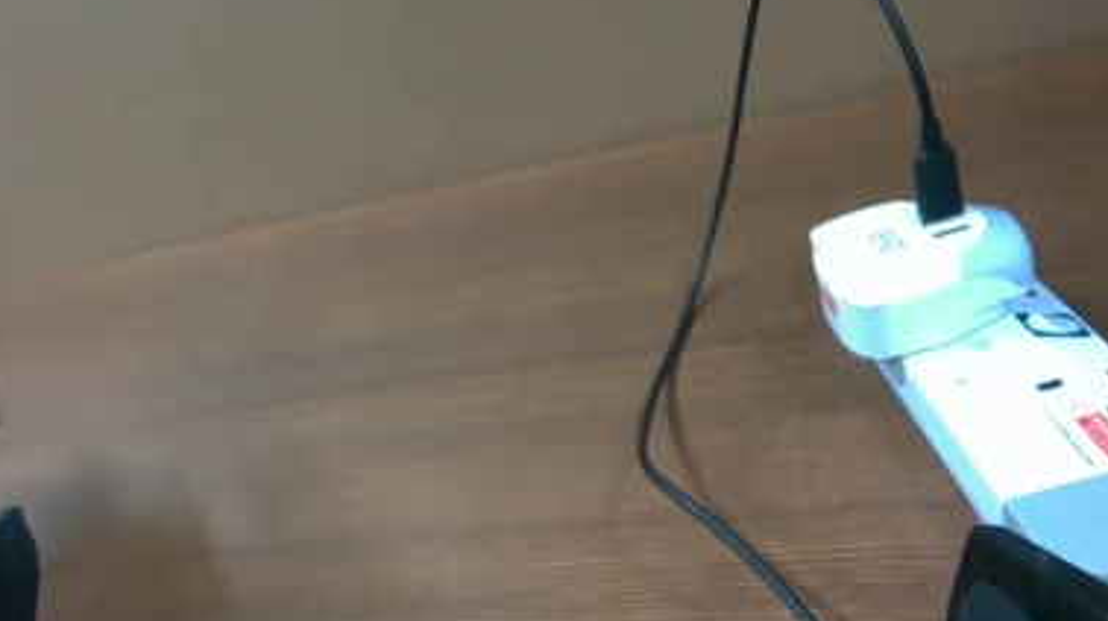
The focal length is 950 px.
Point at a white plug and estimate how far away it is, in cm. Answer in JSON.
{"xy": [918, 279], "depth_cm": 31.7}
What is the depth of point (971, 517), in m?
0.294
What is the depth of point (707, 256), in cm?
47.4
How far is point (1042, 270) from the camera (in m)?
0.381
